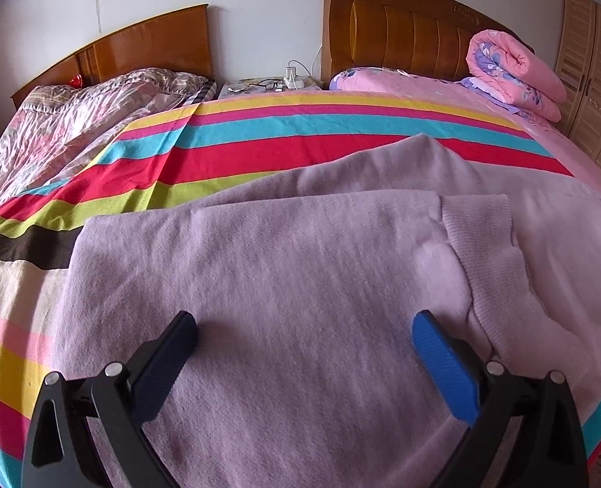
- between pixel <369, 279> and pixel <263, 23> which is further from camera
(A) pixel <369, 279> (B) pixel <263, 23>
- B
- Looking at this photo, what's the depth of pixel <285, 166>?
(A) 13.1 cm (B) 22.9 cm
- B
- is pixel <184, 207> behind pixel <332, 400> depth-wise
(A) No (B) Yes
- B
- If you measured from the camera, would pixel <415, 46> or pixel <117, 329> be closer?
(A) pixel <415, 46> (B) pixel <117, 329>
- B
